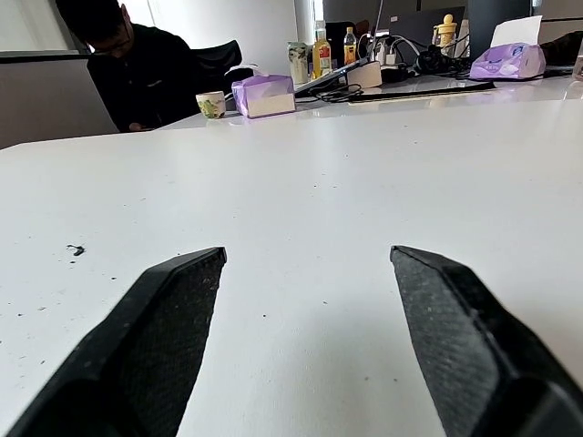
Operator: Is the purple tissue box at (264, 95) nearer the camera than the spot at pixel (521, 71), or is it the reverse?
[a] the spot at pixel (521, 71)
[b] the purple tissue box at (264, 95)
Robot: [b]
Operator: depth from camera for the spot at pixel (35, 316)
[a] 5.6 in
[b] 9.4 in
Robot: [a]
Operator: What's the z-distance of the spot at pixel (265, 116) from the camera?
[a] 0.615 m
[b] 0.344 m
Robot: [a]
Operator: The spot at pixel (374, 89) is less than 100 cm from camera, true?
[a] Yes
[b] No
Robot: [a]
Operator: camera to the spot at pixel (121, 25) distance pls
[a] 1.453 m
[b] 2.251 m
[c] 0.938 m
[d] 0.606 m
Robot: [c]
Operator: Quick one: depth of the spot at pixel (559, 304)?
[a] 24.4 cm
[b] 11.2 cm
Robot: [b]
